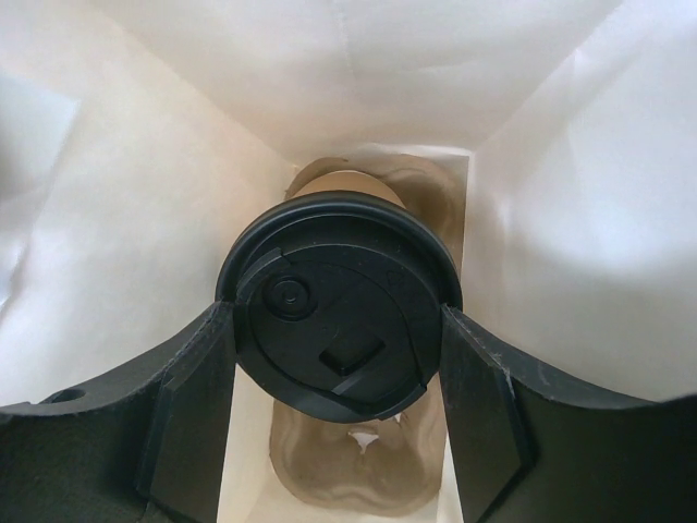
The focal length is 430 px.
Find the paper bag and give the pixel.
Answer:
[131, 218]

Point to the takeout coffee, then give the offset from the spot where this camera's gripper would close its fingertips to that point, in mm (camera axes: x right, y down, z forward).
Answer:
[340, 305], offset (0, -5, -10)

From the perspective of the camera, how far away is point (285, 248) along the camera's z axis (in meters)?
0.133

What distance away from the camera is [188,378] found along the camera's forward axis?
0.092 metres

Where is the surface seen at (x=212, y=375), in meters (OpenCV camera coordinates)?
(-0.035, 0.028, 0.109)

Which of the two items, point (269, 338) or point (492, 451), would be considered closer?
point (492, 451)

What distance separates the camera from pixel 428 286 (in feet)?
0.443

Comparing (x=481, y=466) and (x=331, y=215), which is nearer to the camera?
(x=481, y=466)

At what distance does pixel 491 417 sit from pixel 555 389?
0.74 inches

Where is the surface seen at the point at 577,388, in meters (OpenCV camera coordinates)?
(0.042, 0.023, 0.078)

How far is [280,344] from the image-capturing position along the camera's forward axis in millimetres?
145

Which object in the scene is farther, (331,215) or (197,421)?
(331,215)

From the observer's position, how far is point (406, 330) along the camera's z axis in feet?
0.463

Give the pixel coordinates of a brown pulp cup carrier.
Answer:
(359, 479)

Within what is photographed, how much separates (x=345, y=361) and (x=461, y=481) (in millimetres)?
53

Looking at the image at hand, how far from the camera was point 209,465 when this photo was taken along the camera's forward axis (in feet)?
0.351

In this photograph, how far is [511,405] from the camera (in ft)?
0.266

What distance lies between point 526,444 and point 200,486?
0.244 ft

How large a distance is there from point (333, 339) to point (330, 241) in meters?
0.035

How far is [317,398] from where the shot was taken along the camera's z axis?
15.1 cm
